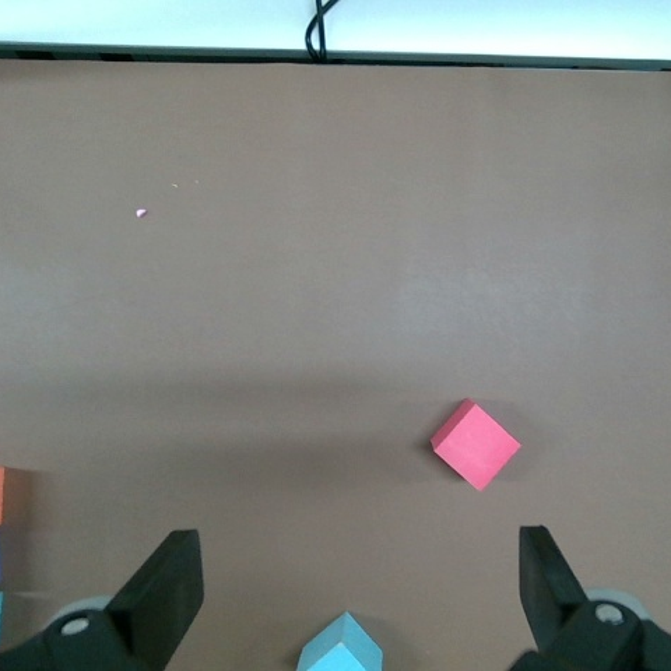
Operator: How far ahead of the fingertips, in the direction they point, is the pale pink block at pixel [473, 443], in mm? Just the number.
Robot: 339
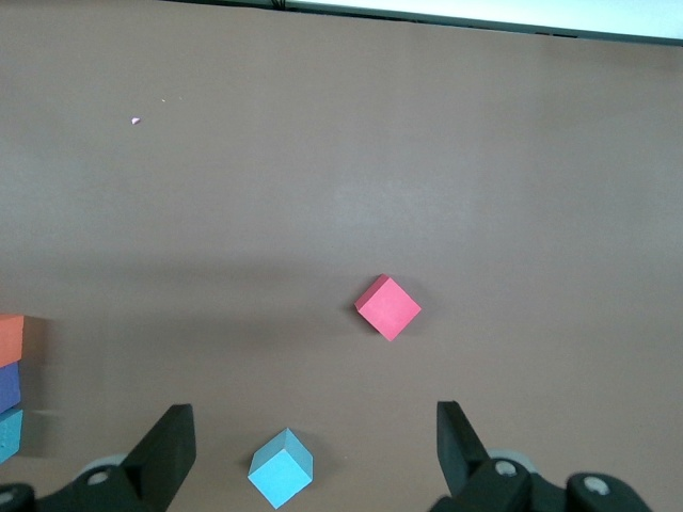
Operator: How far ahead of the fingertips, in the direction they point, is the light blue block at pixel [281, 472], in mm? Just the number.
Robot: 342
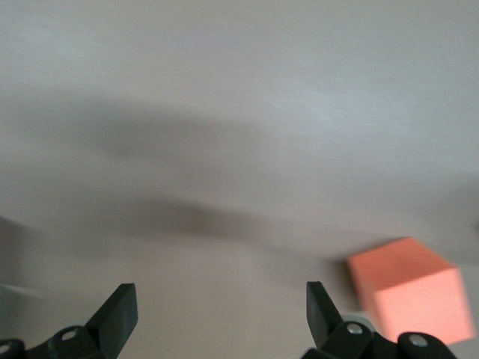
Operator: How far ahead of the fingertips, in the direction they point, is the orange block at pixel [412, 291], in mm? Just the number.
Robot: 43
